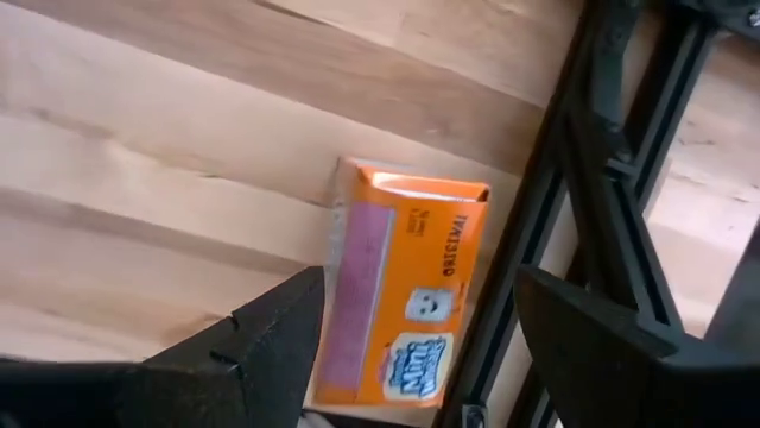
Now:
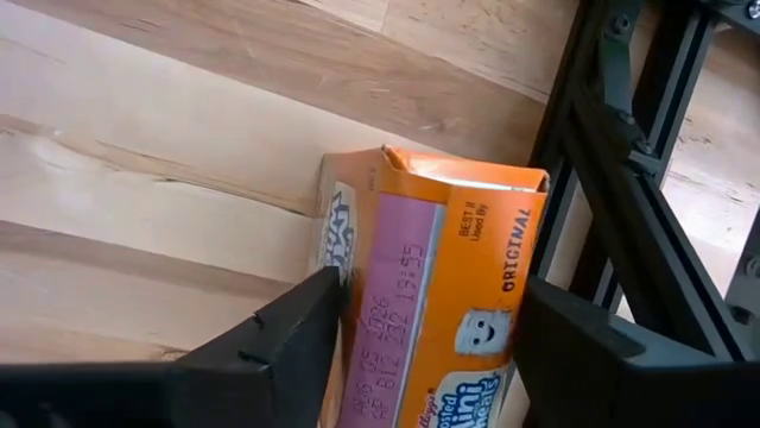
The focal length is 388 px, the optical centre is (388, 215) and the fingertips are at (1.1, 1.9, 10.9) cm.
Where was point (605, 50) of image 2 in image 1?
[597, 62]
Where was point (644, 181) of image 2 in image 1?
[620, 185]
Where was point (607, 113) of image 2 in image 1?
[594, 121]
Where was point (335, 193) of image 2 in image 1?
[338, 191]
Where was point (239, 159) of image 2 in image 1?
[268, 159]
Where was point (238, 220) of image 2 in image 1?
[265, 209]
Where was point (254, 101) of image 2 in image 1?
[282, 109]
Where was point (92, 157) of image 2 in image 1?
[150, 156]
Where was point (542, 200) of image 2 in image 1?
[483, 207]
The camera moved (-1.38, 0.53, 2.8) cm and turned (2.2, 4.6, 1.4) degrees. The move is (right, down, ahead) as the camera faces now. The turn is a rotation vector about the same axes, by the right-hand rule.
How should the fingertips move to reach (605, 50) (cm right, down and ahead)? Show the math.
Same point in image 1: (597, 62)
Lens distortion: small
With the camera's turn undone = (597, 62) rotated by (-2.2, -4.6, -1.4) degrees = (552, 80)
Parallax in x = 552 - 605 = -53 px
Pixels from centre = 552 - 388 = 164 px
Depth = (focal length × move right - pixels from centre × move ahead) / parallax = (388 × (-1.38) - 164 × 2.8) / (-53) = (-535.44 - 459.2) / (-53) = -994.64 / (-53) = 18.8 cm
Right of the camera = (x - centre x) × depth / focal length = (605 - 388) × 18.8 / 388 = 10.5 cm
Down from the camera = (y - centre y) × depth / focal length = (50 - 215) × 18.8 / 388 = -8.0 cm
From the fingertips = (right, down, depth) - fingertips = (10.5, -8.0, 18.8) - (1.1, 1.9, 10.9) = (9.4, -9.9, 7.9) cm
Between the fingers? no
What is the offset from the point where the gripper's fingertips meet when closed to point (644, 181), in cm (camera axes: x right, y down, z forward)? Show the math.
Same point in image 1: (620, 185)
Lens distortion: small
With the camera's turn undone = (620, 185) rotated by (-2.2, -4.6, -1.4) degrees = (578, 196)
Parallax in x = 578 - 644 = -66 px
Pixels from centre = 578 - 388 = 190 px
Depth = (focal length × move right - pixels from centre × move ahead) / parallax = (388 × (-1.38) - 190 × 2.8) / (-66) = (-535.44 - 532) / (-66) = -1067.44 / (-66) = 16.2 cm
Right of the camera = (x - centre x) × depth / focal length = (644 - 388) × 16.2 / 388 = 10.7 cm
Down from the camera = (y - centre y) × depth / focal length = (181 - 215) × 16.2 / 388 = -1.4 cm
From the fingertips = (right, down, depth) - fingertips = (10.7, -1.4, 16.2) - (1.1, 1.9, 10.9) = (9.6, -3.3, 5.3) cm
Between the fingers? no
